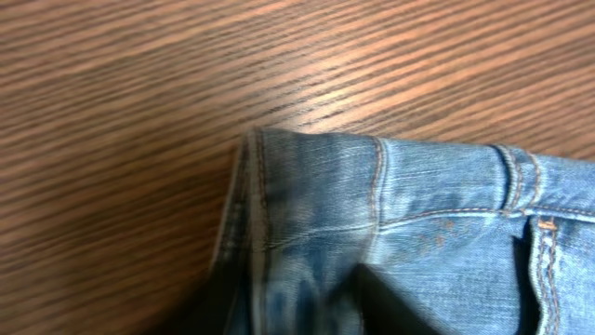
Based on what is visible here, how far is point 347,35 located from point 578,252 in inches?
4.51

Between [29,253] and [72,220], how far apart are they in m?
0.017

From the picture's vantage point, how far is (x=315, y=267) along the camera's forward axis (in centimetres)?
9.4

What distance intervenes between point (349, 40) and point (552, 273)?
0.360ft

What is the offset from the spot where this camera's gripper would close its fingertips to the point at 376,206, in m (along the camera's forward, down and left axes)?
(0.000, -0.022, -0.026)

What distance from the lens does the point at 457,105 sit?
0.114m

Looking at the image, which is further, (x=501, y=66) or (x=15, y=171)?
(x=501, y=66)

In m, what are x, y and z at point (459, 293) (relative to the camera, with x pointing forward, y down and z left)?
(0.104, 0.043, -0.056)

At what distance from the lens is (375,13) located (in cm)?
10.9

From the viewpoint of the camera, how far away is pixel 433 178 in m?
0.099

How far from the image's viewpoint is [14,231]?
0.096 metres

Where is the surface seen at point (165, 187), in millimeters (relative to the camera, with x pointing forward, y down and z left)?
(101, 6, 44)

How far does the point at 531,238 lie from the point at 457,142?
0.043 meters

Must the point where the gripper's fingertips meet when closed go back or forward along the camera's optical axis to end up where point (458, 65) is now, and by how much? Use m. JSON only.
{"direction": "forward", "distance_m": 0.018}

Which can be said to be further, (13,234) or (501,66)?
(501,66)

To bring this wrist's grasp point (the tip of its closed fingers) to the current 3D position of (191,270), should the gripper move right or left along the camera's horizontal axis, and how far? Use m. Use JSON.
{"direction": "left", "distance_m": 0.035}

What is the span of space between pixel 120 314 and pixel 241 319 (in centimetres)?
4.2

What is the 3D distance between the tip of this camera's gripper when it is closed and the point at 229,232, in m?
0.025

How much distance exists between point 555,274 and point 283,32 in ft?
0.422

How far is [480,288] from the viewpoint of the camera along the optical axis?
0.105m

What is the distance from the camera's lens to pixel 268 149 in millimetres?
98

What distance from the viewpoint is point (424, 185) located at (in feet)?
0.322

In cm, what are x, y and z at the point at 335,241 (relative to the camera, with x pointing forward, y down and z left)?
(9.4, 2.3, -1.1)

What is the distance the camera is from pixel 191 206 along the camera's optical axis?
0.102 meters
